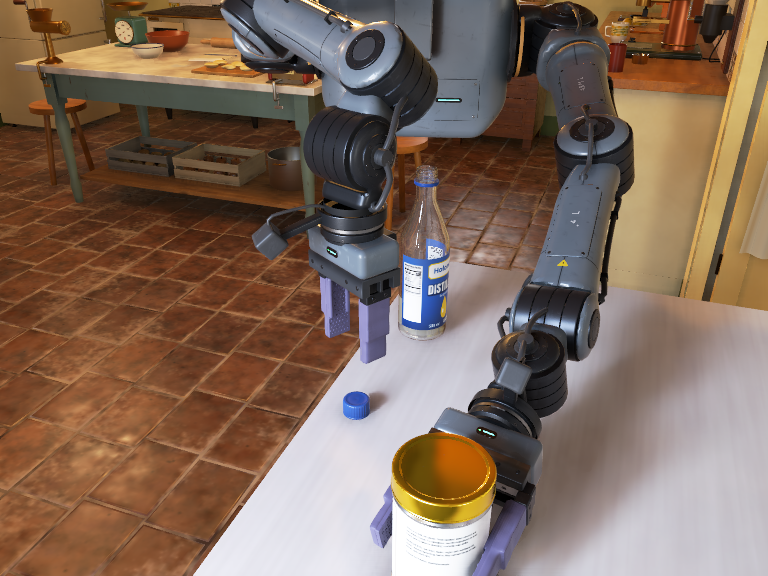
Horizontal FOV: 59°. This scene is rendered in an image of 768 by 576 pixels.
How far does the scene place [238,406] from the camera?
2.245 metres

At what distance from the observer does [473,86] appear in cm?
112.8

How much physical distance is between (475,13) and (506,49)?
0.086 m

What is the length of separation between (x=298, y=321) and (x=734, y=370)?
2.036 metres

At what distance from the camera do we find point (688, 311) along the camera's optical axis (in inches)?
38.92

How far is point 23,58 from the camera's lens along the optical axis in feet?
16.341

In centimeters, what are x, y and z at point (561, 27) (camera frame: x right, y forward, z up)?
(28.2, 107.5, 41.4)

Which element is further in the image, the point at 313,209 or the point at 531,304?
the point at 313,209

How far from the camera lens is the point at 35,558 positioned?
1.703 meters

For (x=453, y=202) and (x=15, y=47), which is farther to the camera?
(x=15, y=47)

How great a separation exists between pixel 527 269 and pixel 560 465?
2.514 meters

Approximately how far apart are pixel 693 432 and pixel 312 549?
43.9 centimetres

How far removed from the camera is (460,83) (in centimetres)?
112.8

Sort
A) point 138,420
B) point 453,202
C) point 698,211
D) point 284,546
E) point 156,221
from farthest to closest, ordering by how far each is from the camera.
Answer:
1. point 453,202
2. point 156,221
3. point 698,211
4. point 138,420
5. point 284,546

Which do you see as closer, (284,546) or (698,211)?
(284,546)

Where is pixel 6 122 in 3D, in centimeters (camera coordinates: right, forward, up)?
(-296.7, 531.8, 130.1)

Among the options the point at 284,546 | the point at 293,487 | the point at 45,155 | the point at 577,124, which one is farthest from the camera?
the point at 45,155

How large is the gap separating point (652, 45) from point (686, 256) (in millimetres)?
1021

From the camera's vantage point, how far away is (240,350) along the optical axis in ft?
8.340

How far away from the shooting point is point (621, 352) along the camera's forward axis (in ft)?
2.929

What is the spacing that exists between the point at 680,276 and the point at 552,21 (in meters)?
2.052

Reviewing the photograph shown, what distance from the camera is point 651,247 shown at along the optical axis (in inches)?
111.42

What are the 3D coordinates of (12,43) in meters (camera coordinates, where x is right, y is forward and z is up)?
(-2.720, 4.955, 1.790)
